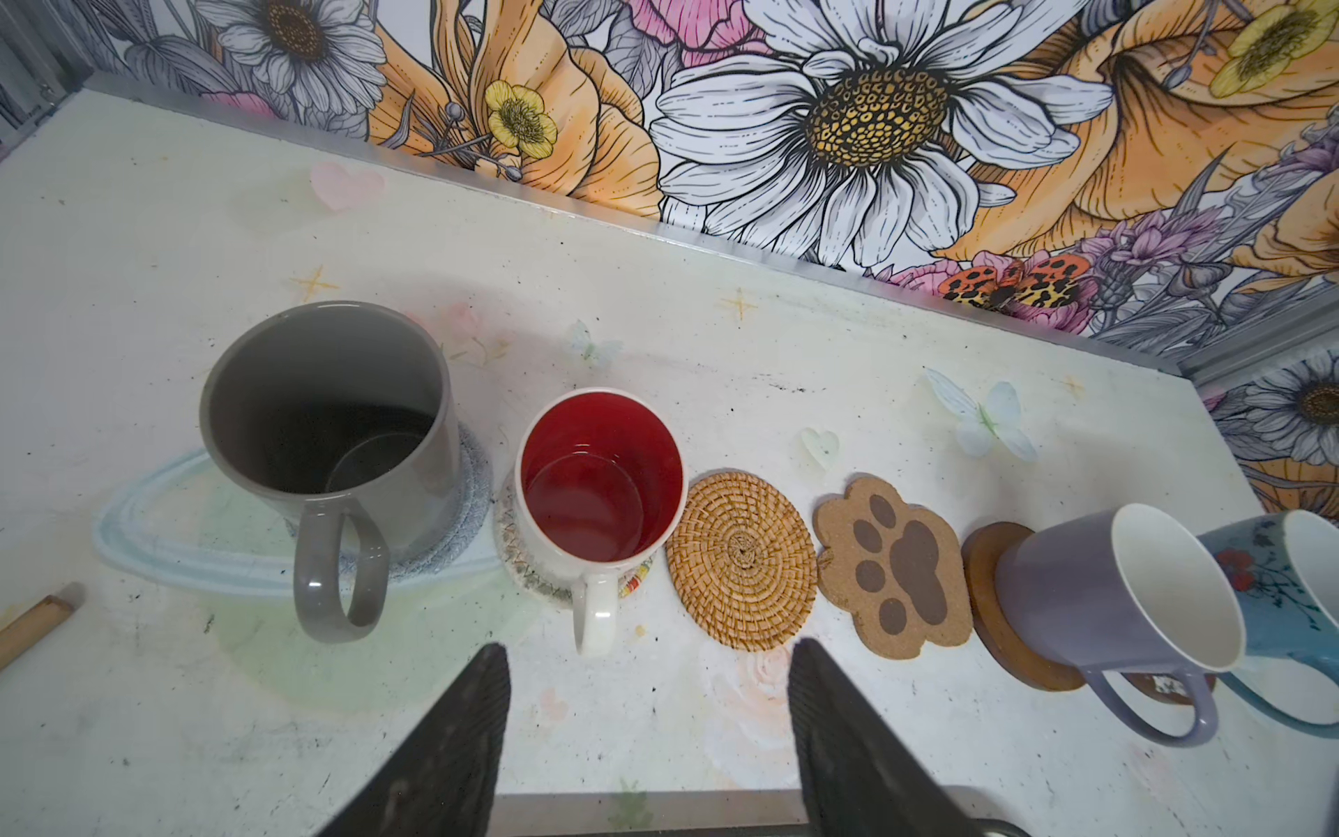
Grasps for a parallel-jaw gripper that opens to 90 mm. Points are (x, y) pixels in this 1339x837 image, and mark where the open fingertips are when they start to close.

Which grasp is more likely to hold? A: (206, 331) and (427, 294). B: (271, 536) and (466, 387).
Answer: B

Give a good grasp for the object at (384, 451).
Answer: [[245, 520], [471, 407]]

